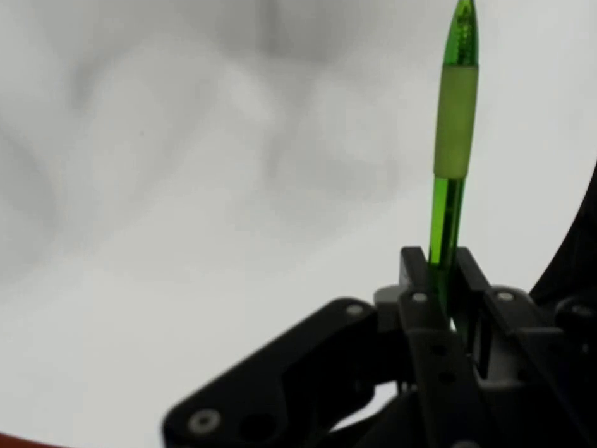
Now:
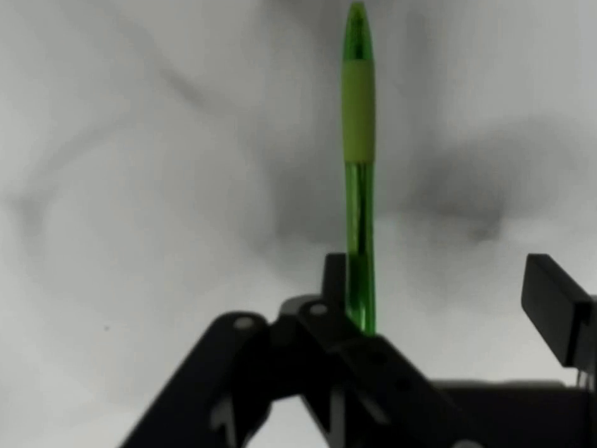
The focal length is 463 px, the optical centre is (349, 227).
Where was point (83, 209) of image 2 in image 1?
[113, 35]
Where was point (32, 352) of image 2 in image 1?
[89, 158]
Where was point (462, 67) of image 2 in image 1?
out of view
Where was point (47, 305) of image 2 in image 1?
[96, 118]
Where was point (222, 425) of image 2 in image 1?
on the gripper
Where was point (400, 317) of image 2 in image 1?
[353, 108]
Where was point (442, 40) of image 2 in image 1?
out of view
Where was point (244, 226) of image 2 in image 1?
[233, 41]
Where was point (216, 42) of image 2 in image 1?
out of view
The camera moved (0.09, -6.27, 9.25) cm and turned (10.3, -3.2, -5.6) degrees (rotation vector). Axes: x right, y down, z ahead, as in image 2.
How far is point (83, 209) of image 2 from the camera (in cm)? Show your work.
Same point in image 1: (113, 35)
Lens distortion: small
With the camera's turn undone = (113, 35) rotated by (-10.3, 3.2, 5.6) degrees = (171, 111)
Disparity in y = 111 − 209 = -98 px
Pixels from centre = 111 − 227 = -116 px
Depth = (focal length × move down − pixels from centre × move ahead) / disparity = (463 × (-6.27) − (-116) × 9.25) / (-98) = (-2903.01 − (-1073)) / (-98) = -1830.01 / (-98) = 18.7 cm
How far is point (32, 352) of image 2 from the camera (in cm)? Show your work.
Same point in image 1: (89, 158)
Lens distortion: small
With the camera's turn undone = (89, 158) rotated by (-10.3, 3.2, 5.6) degrees = (129, 220)
Disparity in y = 220 − 352 = -132 px
Pixels from centre = 220 − 227 = -7 px
Depth = (focal length × move down − pixels from centre × move ahead) / disparity = (463 × (-6.27) − (-7) × 9.25) / (-132) = (-2903.01 − (-64.75)) / (-132) = -2838.26 / (-132) = 21.5 cm
